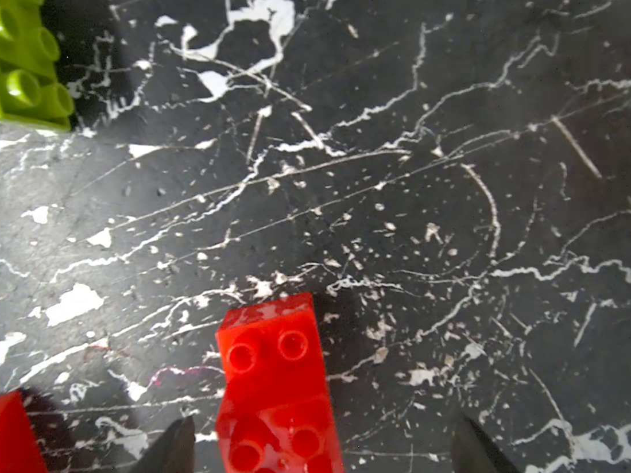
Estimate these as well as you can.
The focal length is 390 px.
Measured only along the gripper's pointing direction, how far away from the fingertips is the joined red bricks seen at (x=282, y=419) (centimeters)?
Estimated 1.1cm.

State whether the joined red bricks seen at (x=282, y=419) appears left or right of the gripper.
That's left.

